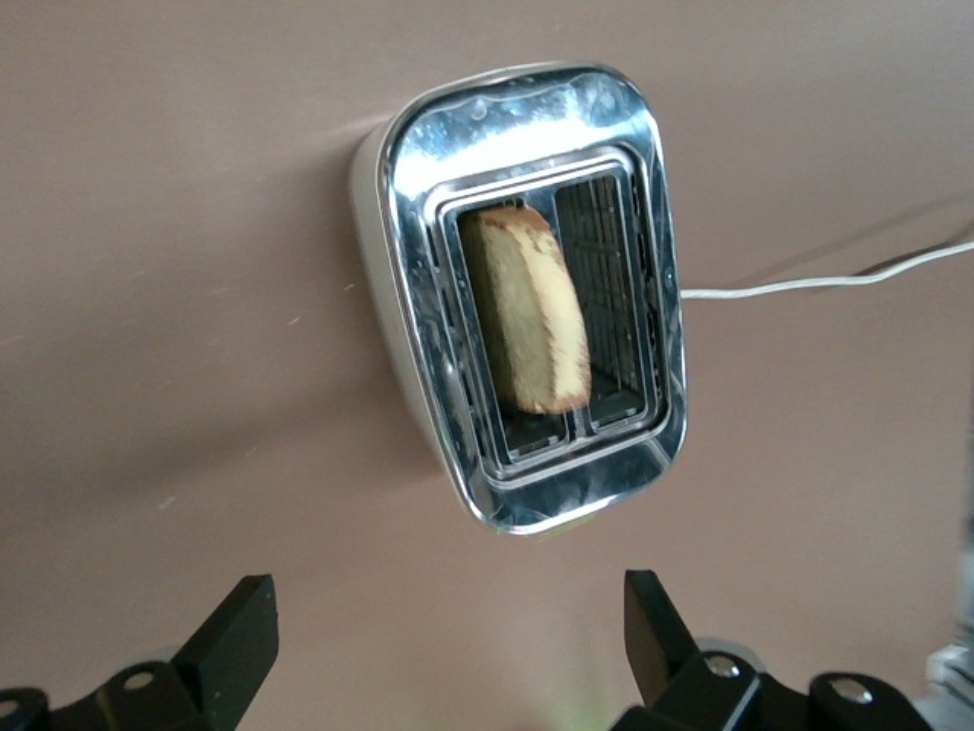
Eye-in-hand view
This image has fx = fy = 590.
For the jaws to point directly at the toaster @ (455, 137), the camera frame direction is up.
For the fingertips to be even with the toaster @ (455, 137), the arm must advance 4.8 in.
